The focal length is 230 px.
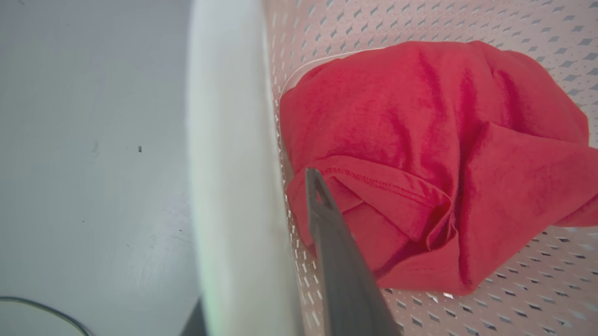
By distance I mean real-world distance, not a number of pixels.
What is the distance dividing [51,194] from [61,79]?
0.186m

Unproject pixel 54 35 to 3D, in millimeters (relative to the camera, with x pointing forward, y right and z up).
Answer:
(372, -428, 219)

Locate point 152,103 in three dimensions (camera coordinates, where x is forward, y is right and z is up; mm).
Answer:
(352, -229, 89)

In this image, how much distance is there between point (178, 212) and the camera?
0.349 meters

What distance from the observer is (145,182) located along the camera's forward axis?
0.344 meters

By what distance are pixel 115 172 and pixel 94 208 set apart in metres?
0.065

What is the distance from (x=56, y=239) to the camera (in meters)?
0.331

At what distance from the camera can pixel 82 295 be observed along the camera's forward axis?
0.329 m

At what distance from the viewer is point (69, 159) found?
0.338m

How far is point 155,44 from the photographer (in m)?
0.375

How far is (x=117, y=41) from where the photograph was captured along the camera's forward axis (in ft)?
1.238

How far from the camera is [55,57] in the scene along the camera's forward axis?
36.8 centimetres

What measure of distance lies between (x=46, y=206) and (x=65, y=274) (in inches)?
4.35

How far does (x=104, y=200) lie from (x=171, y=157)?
121mm

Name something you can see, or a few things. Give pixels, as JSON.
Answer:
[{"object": "crumpled red cloth", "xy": [421, 154]}, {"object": "blurred white handle", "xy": [224, 186]}]
